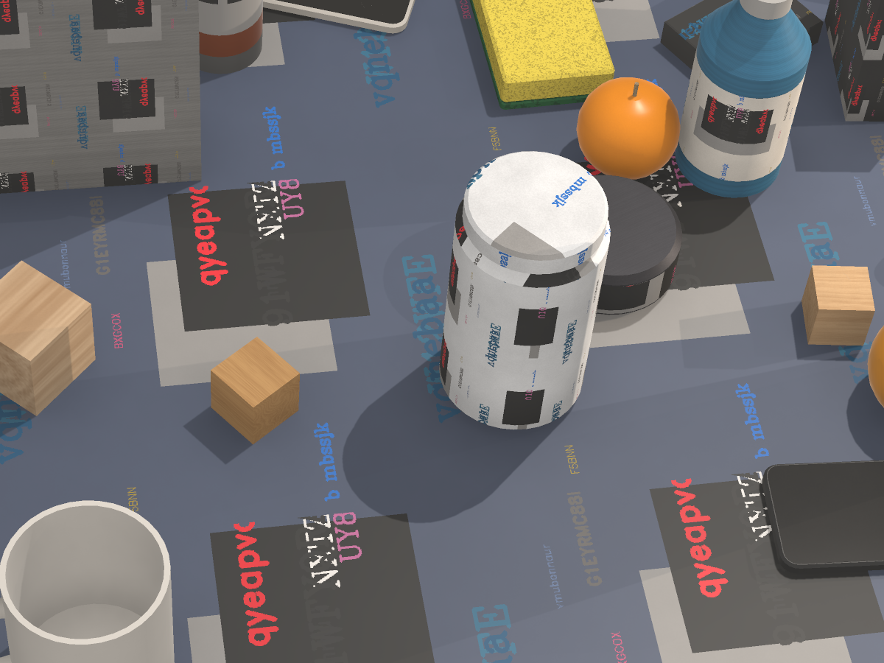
Find the depth of the spot at <503, 214>. Give it in metres. Roughly is fine. The camera is 1.2 metres from the spot at <503, 214>.
What's the distance from my viewpoint to the cube at <41, 337> (metres)? Roughly is fine. The cube at <41, 337> sits about 1.3 metres away.
Estimate the distance between the camera and the spot at <187, 549>. Give it in metres. Roughly is fine. It's roughly 1.3 metres from the lens.
Say the depth of the spot at <157, 42>. Give it in metres. Roughly is fine. It's roughly 1.3 metres from the lens.
The jar at <523, 289>: more than 0.69 metres from the lens or not? yes
does the block at <255, 390> sit further than 0.7 metres away from the lens yes
How far away does the spot at <141, 84> sit from the point where this was shot (metres)? Roughly is fine. Maybe 1.4 metres.
